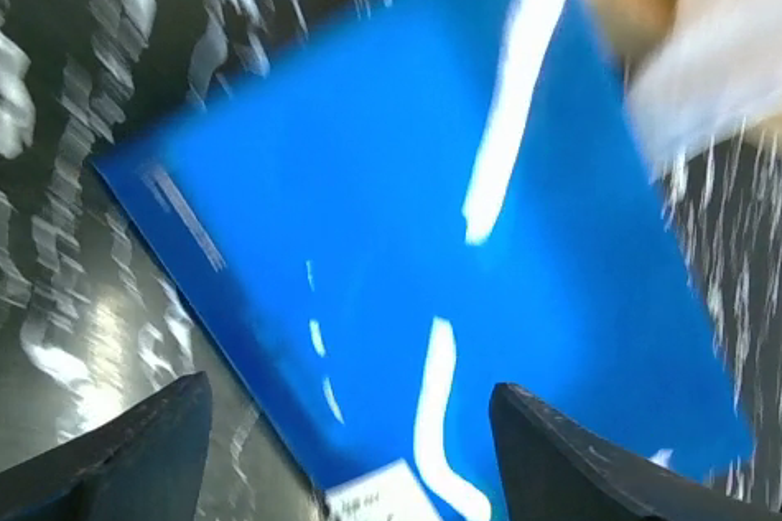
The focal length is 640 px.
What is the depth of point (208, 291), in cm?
33.8
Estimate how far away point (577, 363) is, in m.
0.33
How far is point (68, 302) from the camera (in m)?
0.31
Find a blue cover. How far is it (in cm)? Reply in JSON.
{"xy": [399, 229], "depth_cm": 31.1}
